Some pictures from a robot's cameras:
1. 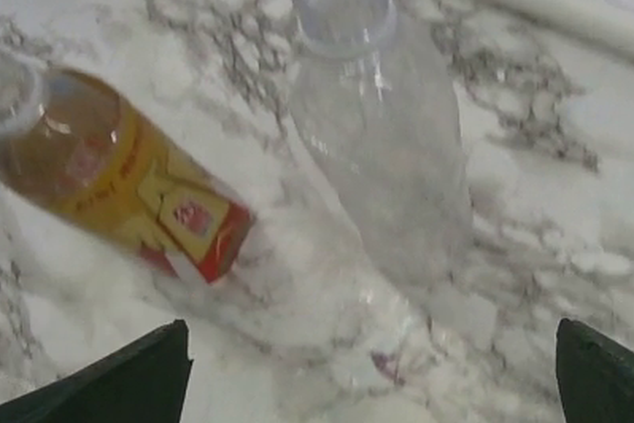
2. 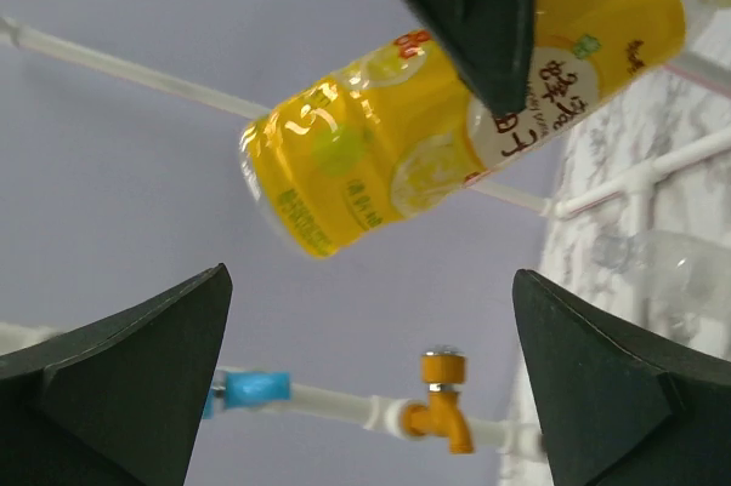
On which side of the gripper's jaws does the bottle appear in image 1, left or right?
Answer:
left
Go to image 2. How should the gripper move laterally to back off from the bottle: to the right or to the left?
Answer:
left
